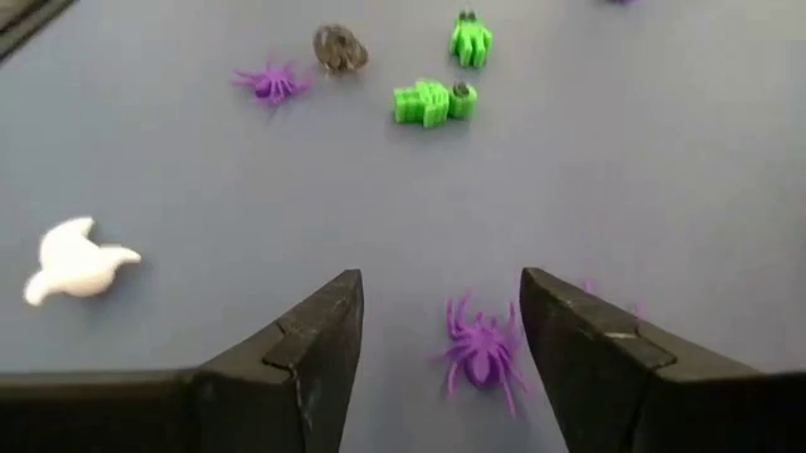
<question>I wonder which is closer to the gripper fingertips, the white ghost or the purple spider.
a. the white ghost
b. the purple spider</question>
<answer>b.</answer>
